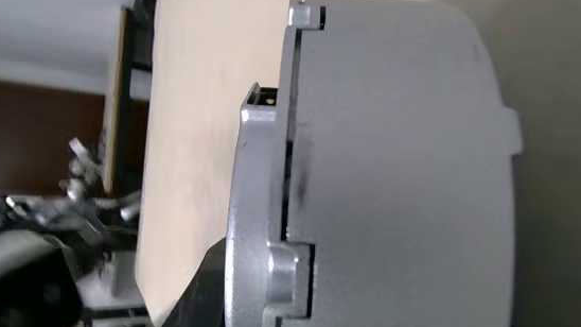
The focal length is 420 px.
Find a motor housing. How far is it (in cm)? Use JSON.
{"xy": [398, 202], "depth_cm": 5.6}
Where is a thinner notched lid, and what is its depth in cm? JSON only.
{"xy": [259, 202], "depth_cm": 6.2}
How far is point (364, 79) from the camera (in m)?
0.061
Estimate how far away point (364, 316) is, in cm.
5.4
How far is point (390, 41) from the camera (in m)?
0.065
